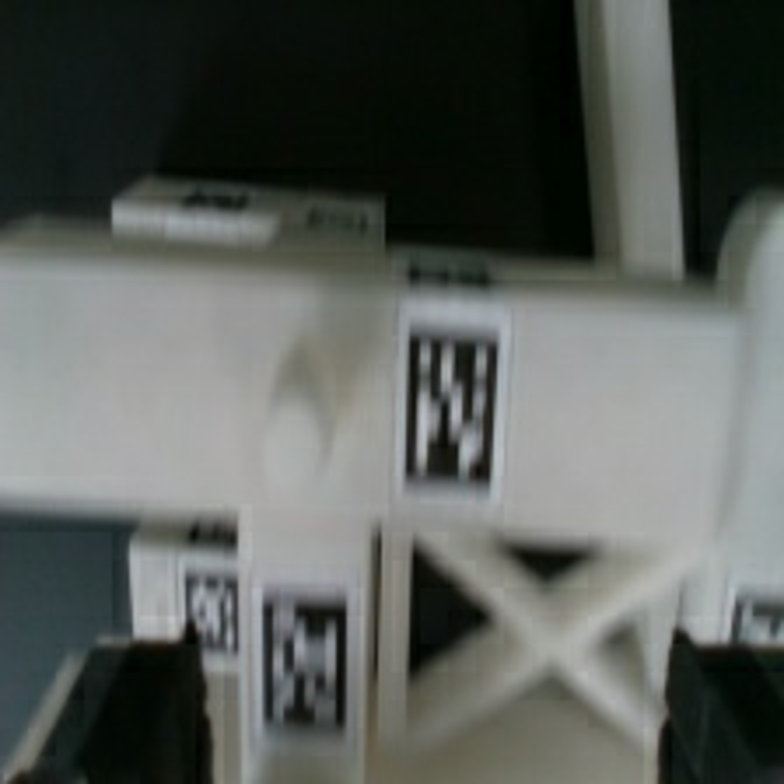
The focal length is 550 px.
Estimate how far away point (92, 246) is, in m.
0.123
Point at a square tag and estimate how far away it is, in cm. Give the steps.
Location: (453, 365)
Edge pixels: (397, 397), (505, 402)
Size in the image = sqrt((505 - 397)^2 + (402 - 397)^2) = 108 px
Physical size ≈ 2.4 cm
Distance = focal length * physical size / size in the image = 550 * 2.4 / 108 = 12.2 cm
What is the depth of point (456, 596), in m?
0.238
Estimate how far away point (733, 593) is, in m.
0.140
